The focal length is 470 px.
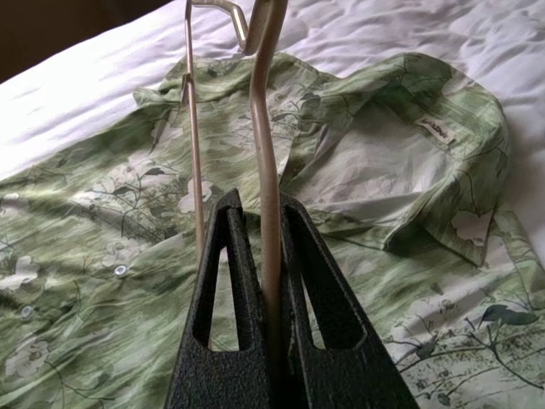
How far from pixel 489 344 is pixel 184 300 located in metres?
0.249

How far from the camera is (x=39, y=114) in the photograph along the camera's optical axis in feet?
2.308

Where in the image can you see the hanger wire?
(265, 142)

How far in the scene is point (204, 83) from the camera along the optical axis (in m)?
0.671

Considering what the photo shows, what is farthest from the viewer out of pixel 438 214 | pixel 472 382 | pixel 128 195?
pixel 128 195

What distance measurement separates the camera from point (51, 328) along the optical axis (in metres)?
0.432

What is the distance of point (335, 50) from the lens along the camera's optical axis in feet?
2.158

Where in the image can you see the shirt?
(81, 251)

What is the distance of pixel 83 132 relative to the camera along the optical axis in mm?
656

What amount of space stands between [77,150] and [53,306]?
0.807 feet

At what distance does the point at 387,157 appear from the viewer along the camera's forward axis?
20.04 inches

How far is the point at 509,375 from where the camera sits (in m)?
0.327

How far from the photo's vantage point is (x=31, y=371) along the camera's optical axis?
0.405 m

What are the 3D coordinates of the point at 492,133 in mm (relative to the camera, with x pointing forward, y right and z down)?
(432, 191, -62)

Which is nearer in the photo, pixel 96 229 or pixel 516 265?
pixel 516 265

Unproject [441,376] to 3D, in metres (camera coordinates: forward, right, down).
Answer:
(0.339, 0.119, 0.122)

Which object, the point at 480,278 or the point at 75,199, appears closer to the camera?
the point at 480,278

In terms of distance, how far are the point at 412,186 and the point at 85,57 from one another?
0.613 m

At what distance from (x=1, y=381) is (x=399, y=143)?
1.529ft
